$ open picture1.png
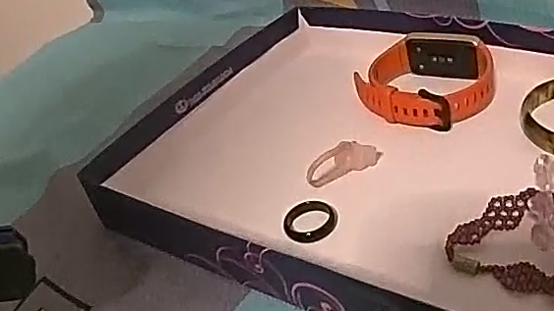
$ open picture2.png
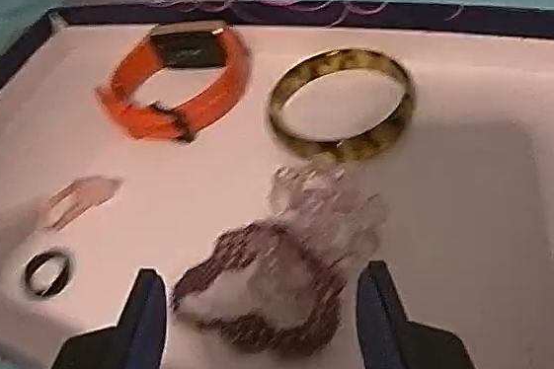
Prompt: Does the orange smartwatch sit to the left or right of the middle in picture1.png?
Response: right

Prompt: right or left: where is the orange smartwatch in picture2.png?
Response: left

